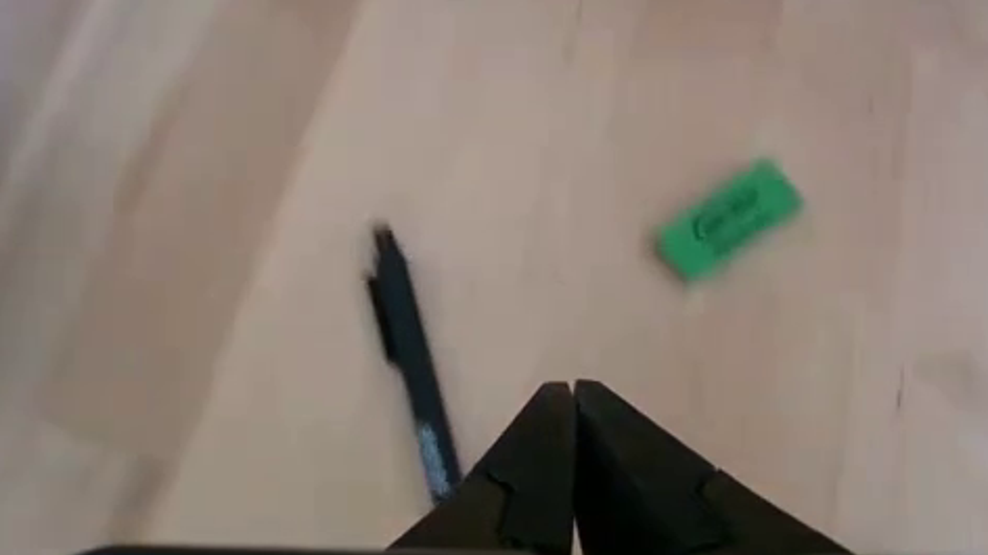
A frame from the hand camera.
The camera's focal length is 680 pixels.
### Of the right or left border of the picture, which does the green eraser sit away from?
[A] right [B] left
B

### Suppose the green eraser gets nudged to the left in the picture; would it end up more centred?
[A] yes [B] no
A

